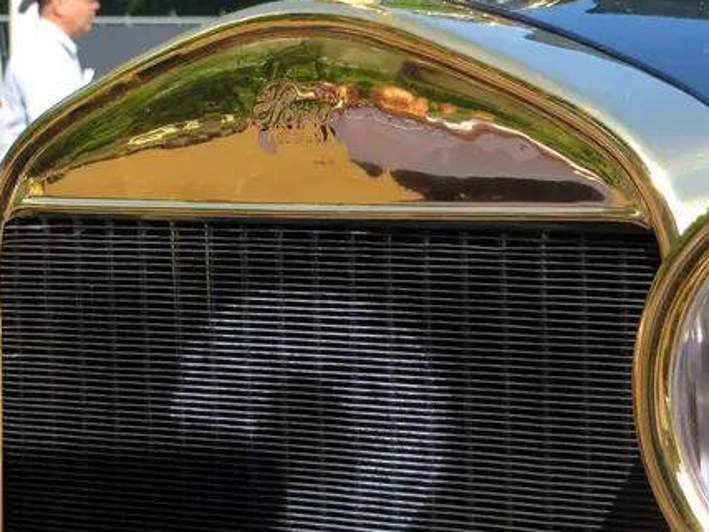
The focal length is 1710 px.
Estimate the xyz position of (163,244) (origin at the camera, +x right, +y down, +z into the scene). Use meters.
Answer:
(-0.21, -0.02, 1.91)

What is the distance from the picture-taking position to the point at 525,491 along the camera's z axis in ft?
5.67

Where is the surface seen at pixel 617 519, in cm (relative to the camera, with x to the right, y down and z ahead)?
(26, 25, 169)

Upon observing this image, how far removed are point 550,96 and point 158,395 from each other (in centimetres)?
59

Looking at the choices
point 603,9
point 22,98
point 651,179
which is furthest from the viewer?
point 22,98

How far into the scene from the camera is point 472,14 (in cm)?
189

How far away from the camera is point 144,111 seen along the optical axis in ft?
6.28

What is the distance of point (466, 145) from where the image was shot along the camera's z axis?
1.71m

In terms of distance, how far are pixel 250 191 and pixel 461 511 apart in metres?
0.40

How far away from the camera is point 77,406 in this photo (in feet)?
6.62

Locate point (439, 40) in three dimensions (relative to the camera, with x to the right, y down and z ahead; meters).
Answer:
(0.09, -0.23, 1.75)

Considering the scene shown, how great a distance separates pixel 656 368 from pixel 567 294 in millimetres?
258

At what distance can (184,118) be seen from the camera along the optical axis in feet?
6.18

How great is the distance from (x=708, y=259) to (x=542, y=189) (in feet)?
0.96

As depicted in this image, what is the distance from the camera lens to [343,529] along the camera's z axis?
185 centimetres

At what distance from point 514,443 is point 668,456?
0.33 m

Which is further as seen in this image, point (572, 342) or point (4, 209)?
point (4, 209)

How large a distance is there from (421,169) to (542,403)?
263 millimetres

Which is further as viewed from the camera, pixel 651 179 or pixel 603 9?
pixel 603 9

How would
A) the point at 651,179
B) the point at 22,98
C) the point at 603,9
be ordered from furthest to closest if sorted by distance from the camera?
1. the point at 22,98
2. the point at 603,9
3. the point at 651,179

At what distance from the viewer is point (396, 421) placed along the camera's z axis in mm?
1792

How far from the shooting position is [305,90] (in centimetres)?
180
